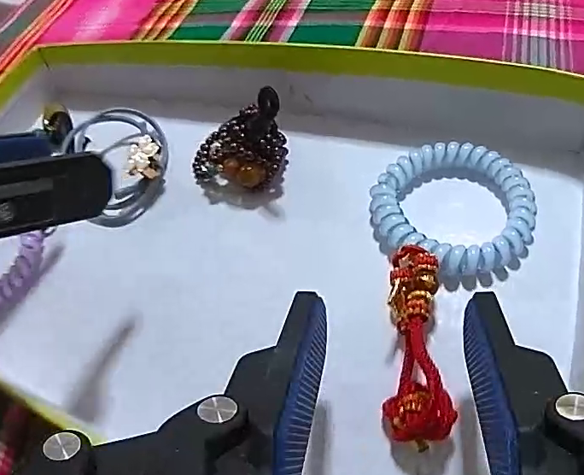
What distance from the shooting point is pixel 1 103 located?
0.242 meters

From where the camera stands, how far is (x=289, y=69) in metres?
0.199

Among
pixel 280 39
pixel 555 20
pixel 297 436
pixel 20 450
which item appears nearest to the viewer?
pixel 297 436

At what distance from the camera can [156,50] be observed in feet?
0.725

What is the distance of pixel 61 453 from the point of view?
74mm

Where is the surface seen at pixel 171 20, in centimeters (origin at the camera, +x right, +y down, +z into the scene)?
(-7.6, -12.6, 29.1)

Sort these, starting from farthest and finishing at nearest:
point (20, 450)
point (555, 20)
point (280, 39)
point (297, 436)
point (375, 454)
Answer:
point (280, 39), point (555, 20), point (20, 450), point (375, 454), point (297, 436)

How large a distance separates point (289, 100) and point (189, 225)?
0.065 meters

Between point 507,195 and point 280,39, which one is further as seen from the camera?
point 280,39

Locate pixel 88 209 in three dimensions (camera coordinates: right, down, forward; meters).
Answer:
(-0.059, -0.007, 0.145)

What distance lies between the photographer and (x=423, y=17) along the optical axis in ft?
0.775

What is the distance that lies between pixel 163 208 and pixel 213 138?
0.033 meters

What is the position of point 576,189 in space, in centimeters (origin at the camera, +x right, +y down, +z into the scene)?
(9.8, -1.5, 16.2)

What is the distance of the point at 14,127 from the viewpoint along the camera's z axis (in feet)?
0.832

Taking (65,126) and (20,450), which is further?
(65,126)

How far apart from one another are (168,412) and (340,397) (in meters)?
0.053

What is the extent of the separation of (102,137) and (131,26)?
0.341ft

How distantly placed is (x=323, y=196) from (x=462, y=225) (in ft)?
0.164

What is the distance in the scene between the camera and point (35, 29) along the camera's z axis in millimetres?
340

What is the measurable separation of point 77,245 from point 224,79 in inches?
3.63

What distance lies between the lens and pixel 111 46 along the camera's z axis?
9.11 inches

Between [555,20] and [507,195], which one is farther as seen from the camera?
[555,20]

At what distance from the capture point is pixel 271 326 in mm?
162
